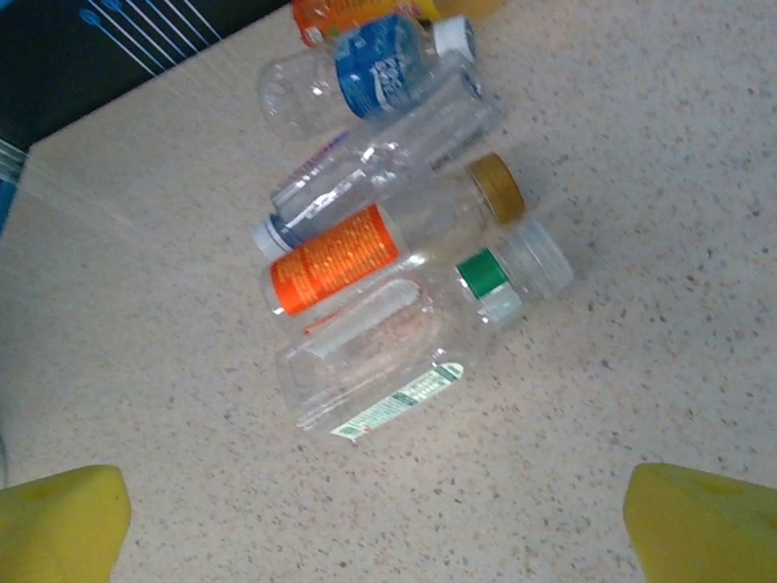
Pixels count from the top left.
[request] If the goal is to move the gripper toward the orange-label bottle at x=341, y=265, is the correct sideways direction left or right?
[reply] left
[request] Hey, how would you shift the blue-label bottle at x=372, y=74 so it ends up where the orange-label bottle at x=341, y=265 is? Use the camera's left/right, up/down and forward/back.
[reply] left: 0.7 inches, then down: 5.2 inches, then back: 2.1 inches
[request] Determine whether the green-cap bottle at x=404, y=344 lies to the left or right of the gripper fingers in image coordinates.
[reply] right
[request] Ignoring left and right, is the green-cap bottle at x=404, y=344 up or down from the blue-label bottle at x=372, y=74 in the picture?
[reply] down
